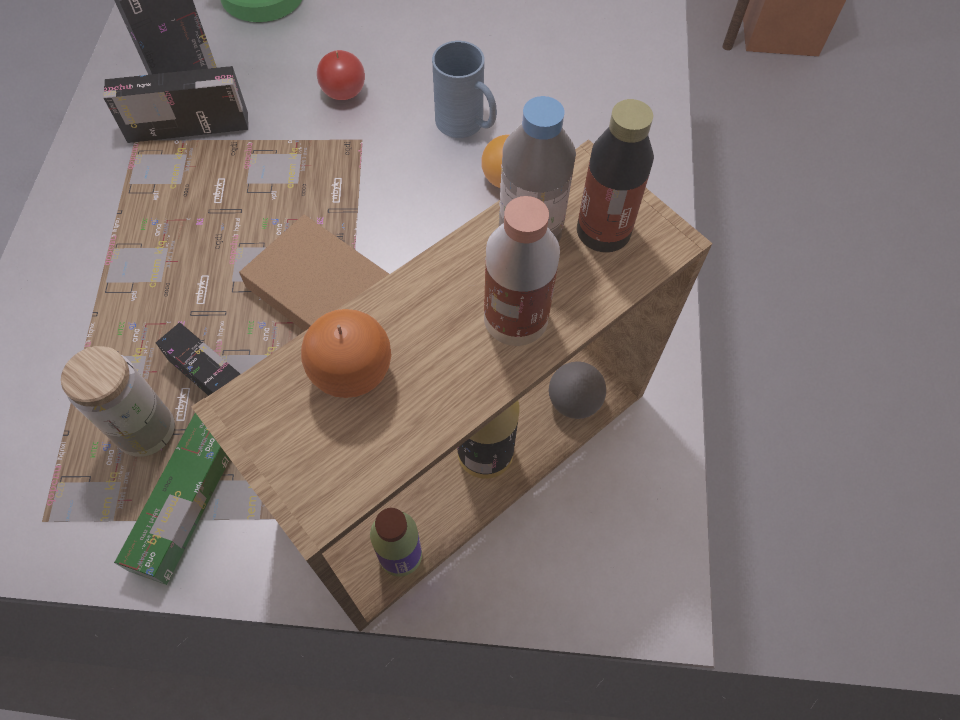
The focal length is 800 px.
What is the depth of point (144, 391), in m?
0.852
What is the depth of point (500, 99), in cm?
119.9
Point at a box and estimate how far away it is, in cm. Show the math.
Pixel: (174, 505)
Edge pixels: (154, 488), (202, 512)
Size in pixels = sqrt((202 - 154)**2 + (512 - 488)**2) = 54 px
Real size ~ 5.8 cm
Depth = focal length * real size / size in pixels = 800 * 5.8 / 54 = 85.9 cm
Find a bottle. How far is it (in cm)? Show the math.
Pixel: (539, 161)
Edge pixels: (502, 161), (572, 172)
Size in pixels = sqrt((572 - 502)**2 + (172 - 161)**2) = 71 px
Real size ~ 5.4 cm
Depth = focal length * real size / size in pixels = 800 * 5.4 / 71 = 60.8 cm
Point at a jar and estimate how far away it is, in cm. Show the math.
Pixel: (117, 400)
Edge pixels: (95, 424), (142, 377)
Size in pixels = sqrt((142 - 95)**2 + (424 - 377)**2) = 66 px
Real size ~ 6.7 cm
Depth = focal length * real size / size in pixels = 800 * 6.7 / 66 = 81.2 cm
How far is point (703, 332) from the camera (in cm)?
174.3
